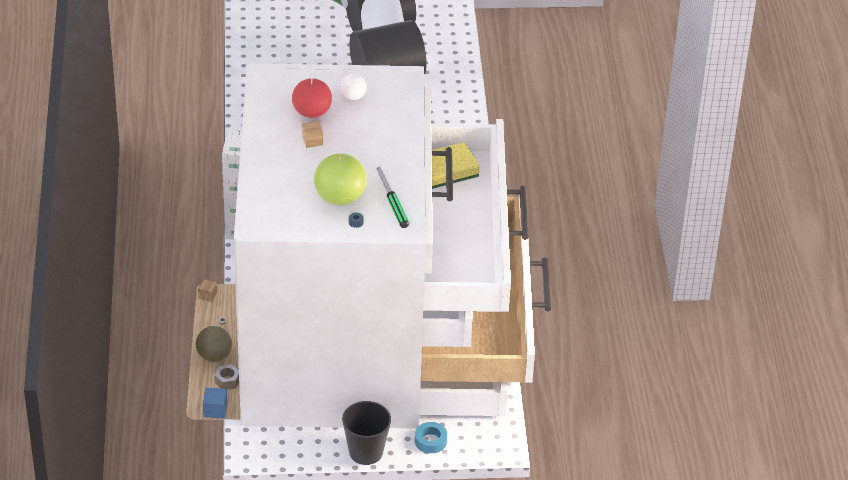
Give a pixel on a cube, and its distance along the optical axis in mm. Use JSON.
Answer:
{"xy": [207, 290], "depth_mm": 4202}

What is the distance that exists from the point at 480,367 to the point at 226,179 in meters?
0.62

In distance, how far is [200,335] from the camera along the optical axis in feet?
13.39

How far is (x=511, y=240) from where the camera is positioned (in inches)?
165.82

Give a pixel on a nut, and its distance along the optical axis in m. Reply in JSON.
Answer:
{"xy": [227, 372], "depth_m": 4.082}

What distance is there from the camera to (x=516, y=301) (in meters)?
4.10

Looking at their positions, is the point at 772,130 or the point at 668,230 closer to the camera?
the point at 668,230

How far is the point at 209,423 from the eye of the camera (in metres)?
5.21

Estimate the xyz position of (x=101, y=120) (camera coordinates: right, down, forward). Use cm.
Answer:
(-71.5, -26.5, 527.0)

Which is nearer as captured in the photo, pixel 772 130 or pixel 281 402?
pixel 281 402

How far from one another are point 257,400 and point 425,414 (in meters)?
0.29

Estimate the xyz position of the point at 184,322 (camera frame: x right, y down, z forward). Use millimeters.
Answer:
(-548, 189, 5437)

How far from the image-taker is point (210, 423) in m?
5.21

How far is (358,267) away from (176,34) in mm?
2568

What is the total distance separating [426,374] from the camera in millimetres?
3952

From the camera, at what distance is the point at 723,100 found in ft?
16.76

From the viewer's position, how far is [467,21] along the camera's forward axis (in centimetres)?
482.0

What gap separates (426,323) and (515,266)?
0.33 metres

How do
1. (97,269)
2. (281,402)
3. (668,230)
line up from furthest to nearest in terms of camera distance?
1. (668,230)
2. (97,269)
3. (281,402)
